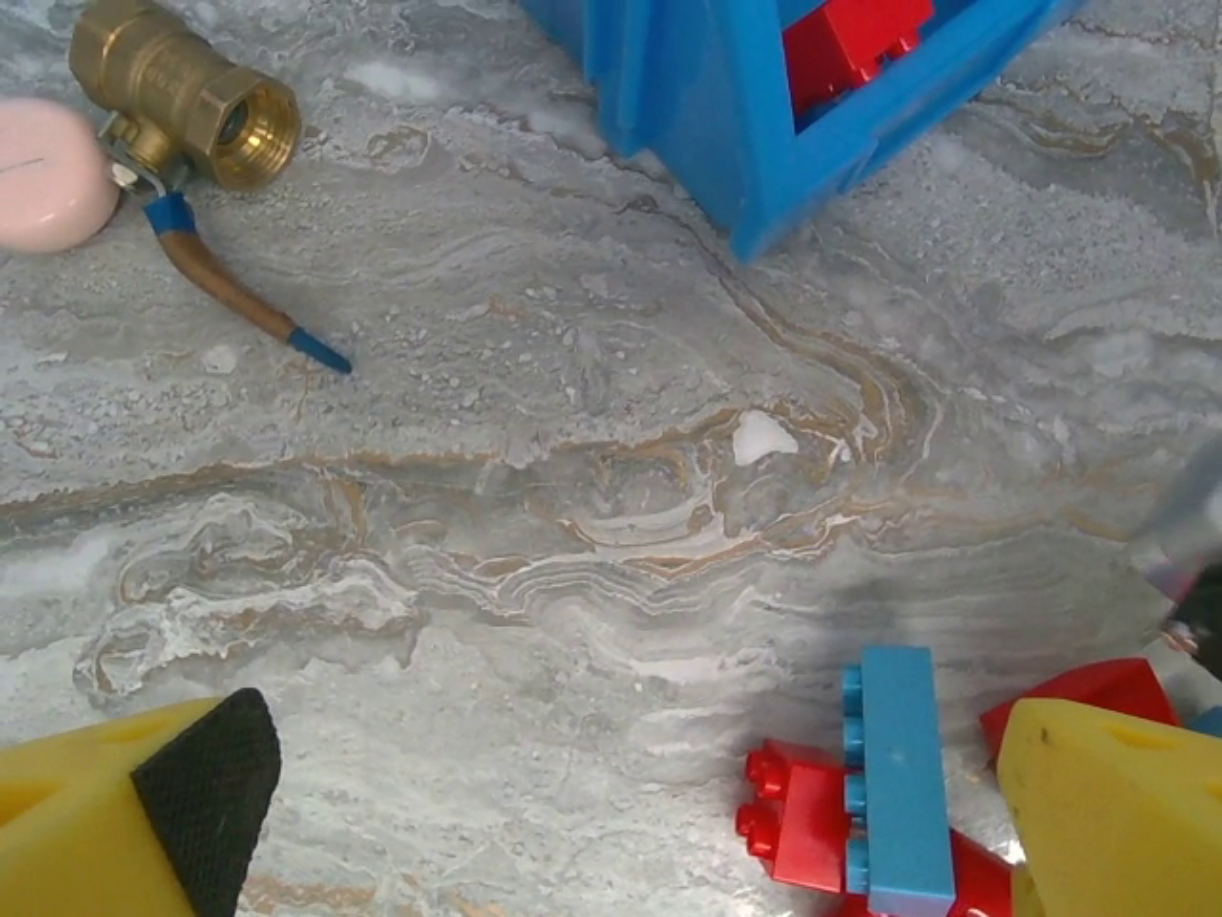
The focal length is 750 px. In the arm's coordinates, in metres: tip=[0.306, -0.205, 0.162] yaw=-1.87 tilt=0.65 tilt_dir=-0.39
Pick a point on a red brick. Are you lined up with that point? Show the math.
Red brick: at (1079, 684)
Spot straight below the gripper: (600, 664)
Gap right in the image ≈ 0.145 m
Gap up in the image ≈ -0.006 m
Image right, in the arm's axes = (cos(yaw), sin(yaw)) = (cos(-1.87), sin(-1.87)) = (-0.295, -0.956)
Image up, in the arm's axes = (-sin(yaw), cos(yaw)) = (0.956, -0.295)
Move = gap right × image right + gap up × image up = 0.145 × (-0.295, -0.956) + (-0.006) × (0.956, -0.295) = (-0.049, -0.137) m
Goal = tip + move = (0.306, -0.205) + (-0.049, -0.137) = (0.257, -0.342) m
Distance to move = √((-0.049)² + (-0.137)²) = 0.145 m
Lined up (within 0.02 m)? 0.145 ≥ 0.02, so no
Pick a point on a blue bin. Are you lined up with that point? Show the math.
Blue bin: at (728, 134)
Spot straight below the gripper: (600, 664)
Gap right in the image ≈ 0.031 m
Gap up in the image ≈ 0.137 m
Image right, in the arm's axes = (cos(yaw), sin(yaw)) = (cos(-1.87), sin(-1.87)) = (-0.295, -0.956)
Image up, in the arm's axes = (-sin(yaw), cos(yaw)) = (0.956, -0.295)
Move = gap right × image right + gap up × image up = 0.031 × (-0.295, -0.956) + 0.137 × (0.956, -0.295) = (0.122, -0.070) m
Goal = tip + move = (0.306, -0.205) + (0.122, -0.070) = (0.428, -0.275) m
Distance to move = √(0.122² + (-0.070)²) = 0.141 m
Lined up (within 0.02 m)? 0.141 ≥ 0.02, so no
